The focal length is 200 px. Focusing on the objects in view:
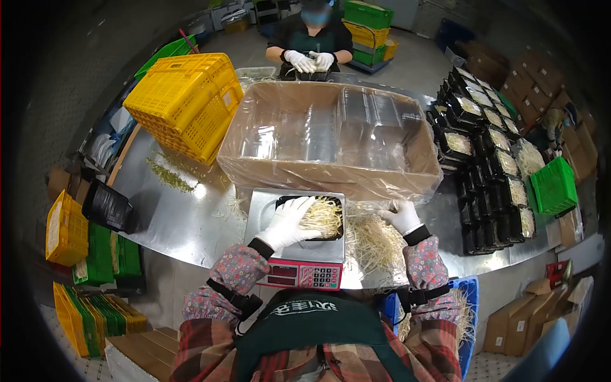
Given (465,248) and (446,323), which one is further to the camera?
(465,248)

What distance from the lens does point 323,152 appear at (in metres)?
0.778

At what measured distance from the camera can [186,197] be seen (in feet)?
2.331

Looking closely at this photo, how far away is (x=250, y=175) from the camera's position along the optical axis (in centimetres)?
60.8

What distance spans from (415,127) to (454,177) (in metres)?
0.325

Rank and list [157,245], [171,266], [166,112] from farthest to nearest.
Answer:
[171,266], [157,245], [166,112]

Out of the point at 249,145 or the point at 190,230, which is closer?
the point at 190,230

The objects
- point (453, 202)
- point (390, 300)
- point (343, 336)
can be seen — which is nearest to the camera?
point (343, 336)

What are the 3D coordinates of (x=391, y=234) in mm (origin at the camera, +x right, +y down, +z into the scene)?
(273, 160, 633)

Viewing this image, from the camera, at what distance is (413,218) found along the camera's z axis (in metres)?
0.402

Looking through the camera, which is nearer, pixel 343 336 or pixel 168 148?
pixel 343 336

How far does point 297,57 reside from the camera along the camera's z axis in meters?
0.784

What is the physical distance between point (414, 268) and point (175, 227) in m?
0.844

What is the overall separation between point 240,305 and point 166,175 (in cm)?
75.7

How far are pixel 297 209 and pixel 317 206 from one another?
56mm

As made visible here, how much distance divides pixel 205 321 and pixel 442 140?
933 mm

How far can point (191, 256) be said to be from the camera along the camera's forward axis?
0.602 meters

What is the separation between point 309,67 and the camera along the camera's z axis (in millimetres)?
784

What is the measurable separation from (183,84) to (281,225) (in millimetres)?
585

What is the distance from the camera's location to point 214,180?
743mm

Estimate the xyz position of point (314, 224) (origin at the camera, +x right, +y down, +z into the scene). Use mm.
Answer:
(4, 90, 492)

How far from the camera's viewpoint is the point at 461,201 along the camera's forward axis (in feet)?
2.297

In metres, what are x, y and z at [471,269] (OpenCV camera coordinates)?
(0.692, 0.353, 0.591)
